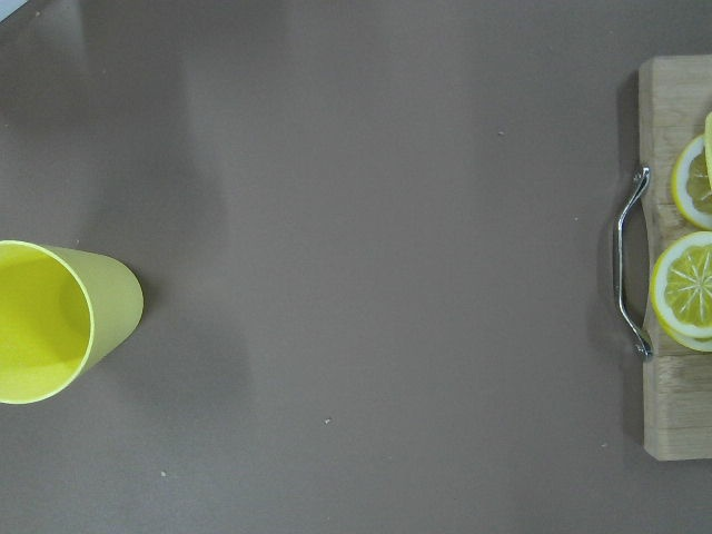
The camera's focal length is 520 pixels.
distance from the yellow cup seen at 50,320 to the point at 150,375 is roughly 6.5 centimeters
The picture puts the yellow cup seen at 50,320 at a depth of 30.0 centimeters.
The depth of the point at 230,362 is 32.2 centimeters.
The point at 342,139 appears at a camera distance of 31.3 centimeters.
Measured point to point, the point at 268,126 and the point at 502,149 are 14.2 centimeters apart.
The z-distance from the camera to the point at 502,149 is 31.4 centimeters.
The point at 150,375 appears at a camera distance of 32.2 centimeters.
The point at 428,170 appears at a camera distance of 31.4 centimeters.
